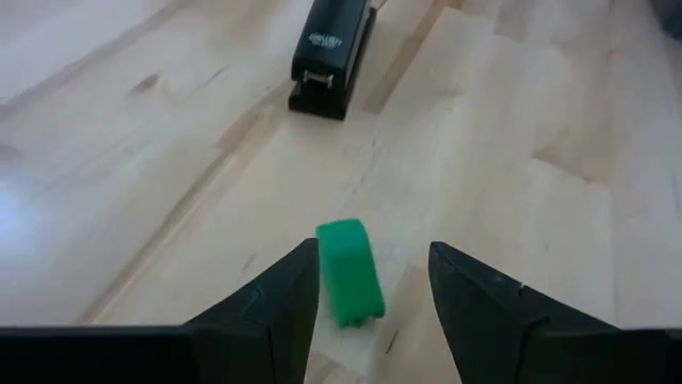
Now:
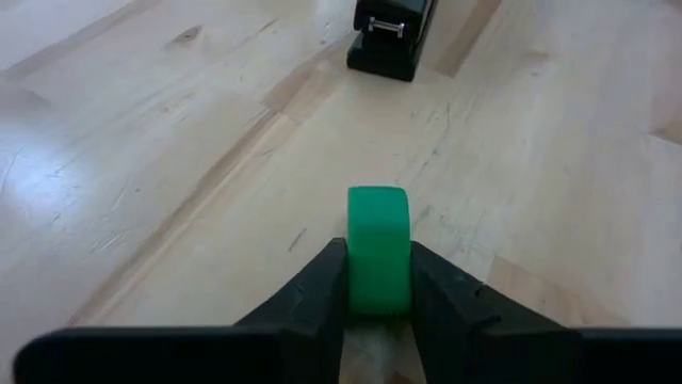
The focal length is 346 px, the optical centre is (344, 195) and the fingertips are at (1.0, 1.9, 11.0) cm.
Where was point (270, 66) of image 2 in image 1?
[222, 111]
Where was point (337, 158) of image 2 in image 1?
[282, 190]
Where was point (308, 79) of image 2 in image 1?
[255, 122]
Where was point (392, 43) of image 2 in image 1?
[324, 90]
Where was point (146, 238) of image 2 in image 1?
[121, 268]
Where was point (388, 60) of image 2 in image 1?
[323, 103]
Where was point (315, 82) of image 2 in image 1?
[262, 124]
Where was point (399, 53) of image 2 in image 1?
[333, 96]
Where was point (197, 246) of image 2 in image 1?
[166, 272]
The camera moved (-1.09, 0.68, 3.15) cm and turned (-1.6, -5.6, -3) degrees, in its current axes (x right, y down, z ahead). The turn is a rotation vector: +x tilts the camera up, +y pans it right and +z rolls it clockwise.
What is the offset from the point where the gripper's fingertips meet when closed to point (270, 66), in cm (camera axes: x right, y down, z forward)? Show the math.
Match in image 1: (222, 111)
Lens distortion: small
Corrected for the turn = (222, 111) rotated by (1.6, 5.6, 3) degrees = (263, 98)
Disparity in y = 98 − 66 = 32 px
Pixels from centre = 98 − 195 = -97 px
Depth = (focal length × move down − pixels from centre × move ahead) ÷ disparity = (346 × 0.68 − (-97) × 3.15) ÷ 32 = (235.28 − (-305.55)) ÷ 32 = 540.83 ÷ 32 = 16.9 cm
Right of the camera = (x − centre x) × depth ÷ focal length = (270 − 344) × 16.9 ÷ 346 = -3.6 cm
Down from the camera = (y − centre y) × depth ÷ focal length = (66 − 195) × 16.9 ÷ 346 = -6.3 cm
From the fingertips = (right, down, depth) − fingertips = (-3.6, -6.3, 16.9) − (1.0, 1.9, 11.0) = (-4.6, -8.2, 5.9) cm
Between the fingers? no
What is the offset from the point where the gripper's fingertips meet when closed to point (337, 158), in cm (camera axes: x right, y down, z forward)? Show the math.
Match in image 1: (282, 190)
Lens distortion: small
Corrected for the turn = (282, 190) rotated by (1.6, 5.6, 3) degrees = (317, 178)
Disparity in x = 317 − 337 = -20 px
Pixels from centre = 317 − 344 = -27 px
Depth = (focal length × move right − pixels from centre × move ahead) ÷ disparity = (346 × (-1.09) − (-27) × 3.15) ÷ (-20) = (-377.14 − (-85.05)) ÷ (-20) = -292.09 ÷ (-20) = 14.6 cm
Right of the camera = (x − centre x) × depth ÷ focal length = (337 − 344) × 14.6 ÷ 346 = -0.3 cm
Down from the camera = (y − centre y) × depth ÷ focal length = (158 − 195) × 14.6 ÷ 346 = -1.6 cm
From the fingertips = (right, down, depth) − fingertips = (-0.3, -1.6, 14.6) − (1.0, 1.9, 11.0) = (-1.3, -3.5, 3.6) cm
Between the fingers? no
